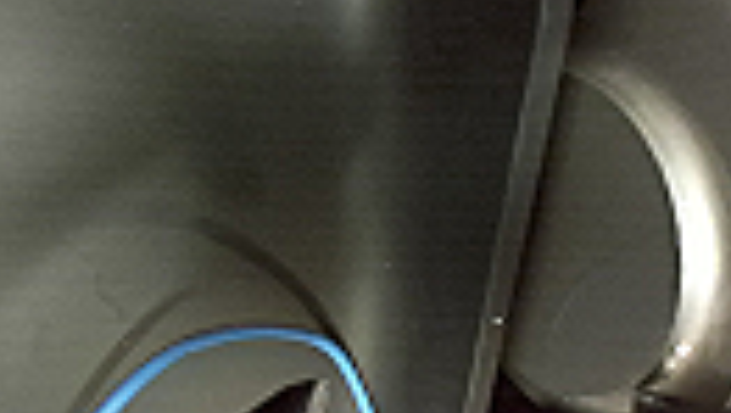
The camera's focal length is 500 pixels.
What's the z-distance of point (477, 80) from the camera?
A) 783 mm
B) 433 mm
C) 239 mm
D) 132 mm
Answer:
D)
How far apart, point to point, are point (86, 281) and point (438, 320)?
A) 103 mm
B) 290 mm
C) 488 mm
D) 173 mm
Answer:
A)
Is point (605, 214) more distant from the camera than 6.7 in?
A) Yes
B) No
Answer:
B)
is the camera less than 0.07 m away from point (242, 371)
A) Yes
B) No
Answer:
B)
